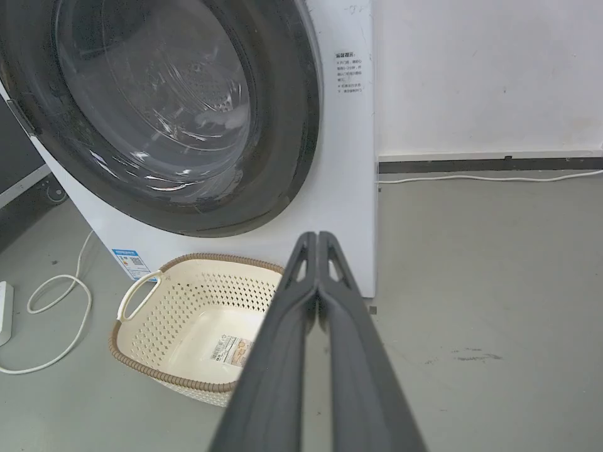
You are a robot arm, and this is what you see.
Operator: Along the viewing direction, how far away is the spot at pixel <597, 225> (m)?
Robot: about 0.719m
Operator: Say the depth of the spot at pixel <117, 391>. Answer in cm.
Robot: about 60.3cm
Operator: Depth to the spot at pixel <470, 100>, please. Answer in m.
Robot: about 0.839m
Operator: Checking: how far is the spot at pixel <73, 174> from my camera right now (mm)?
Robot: about 532mm
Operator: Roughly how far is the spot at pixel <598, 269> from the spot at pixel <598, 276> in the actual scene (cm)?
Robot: about 2.3cm
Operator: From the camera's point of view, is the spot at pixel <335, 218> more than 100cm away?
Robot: no
